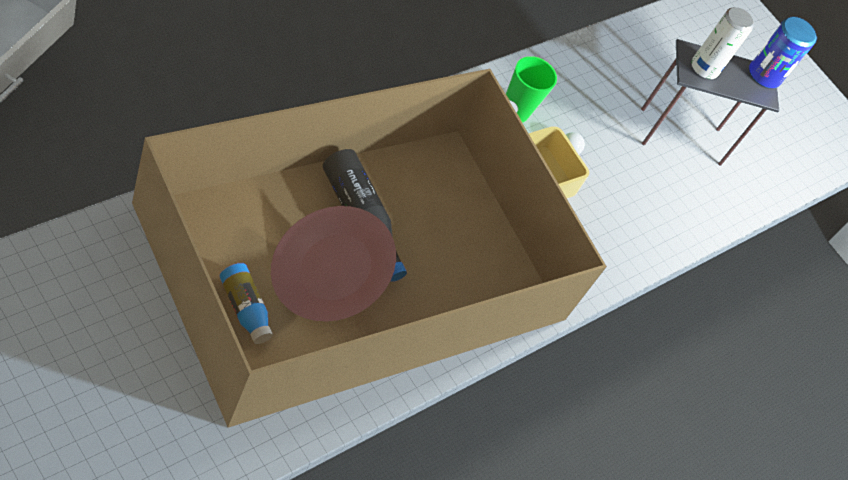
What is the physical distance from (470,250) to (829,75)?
1.865 meters

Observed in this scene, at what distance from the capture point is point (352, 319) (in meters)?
2.025

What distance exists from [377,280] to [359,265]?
46 mm

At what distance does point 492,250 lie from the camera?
2178 mm

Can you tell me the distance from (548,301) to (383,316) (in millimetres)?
258

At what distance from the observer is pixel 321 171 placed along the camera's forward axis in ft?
7.094

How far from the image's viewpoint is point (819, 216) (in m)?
3.321

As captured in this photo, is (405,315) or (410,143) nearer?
(405,315)

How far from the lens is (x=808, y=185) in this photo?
2490 millimetres

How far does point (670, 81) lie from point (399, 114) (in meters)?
0.648

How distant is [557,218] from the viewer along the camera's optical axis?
2.093 metres

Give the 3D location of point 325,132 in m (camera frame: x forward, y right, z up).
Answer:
(2.098, -0.158, 0.172)

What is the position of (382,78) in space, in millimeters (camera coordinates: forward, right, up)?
(3137, -100, 387)

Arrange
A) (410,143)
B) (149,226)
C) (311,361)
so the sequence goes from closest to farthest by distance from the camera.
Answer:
1. (311,361)
2. (149,226)
3. (410,143)

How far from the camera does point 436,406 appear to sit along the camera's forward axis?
269.3cm

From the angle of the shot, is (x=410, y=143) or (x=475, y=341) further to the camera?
(x=410, y=143)

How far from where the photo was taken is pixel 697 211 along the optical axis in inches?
93.23
